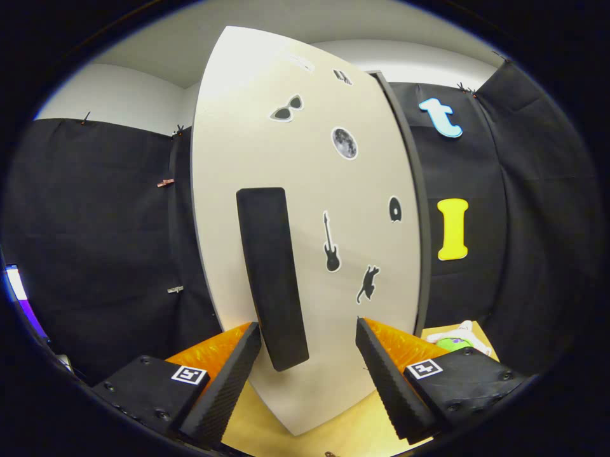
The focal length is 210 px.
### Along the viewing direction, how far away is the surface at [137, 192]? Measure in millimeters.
886

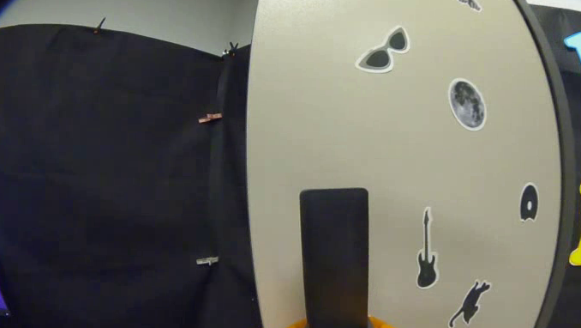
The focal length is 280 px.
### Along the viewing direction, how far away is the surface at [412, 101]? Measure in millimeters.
131

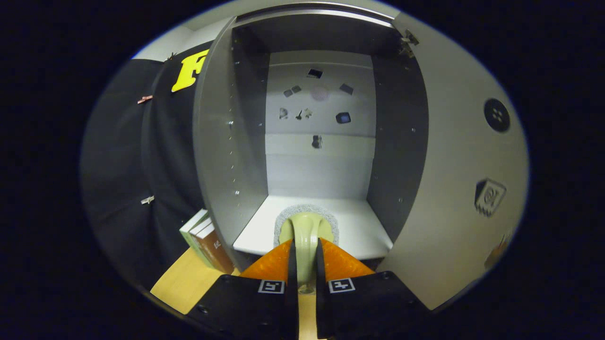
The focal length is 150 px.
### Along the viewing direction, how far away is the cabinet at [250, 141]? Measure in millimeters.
387

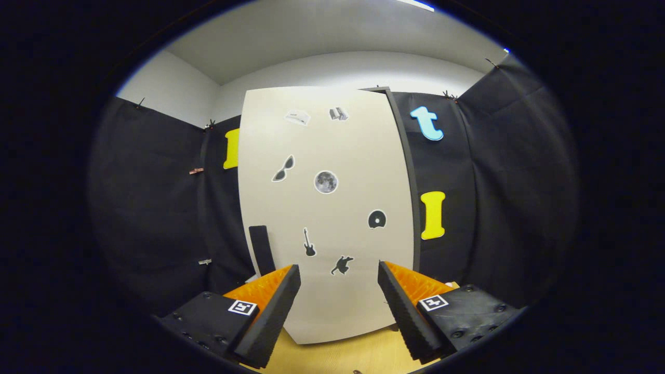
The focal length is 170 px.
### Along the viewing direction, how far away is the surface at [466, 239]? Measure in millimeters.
770

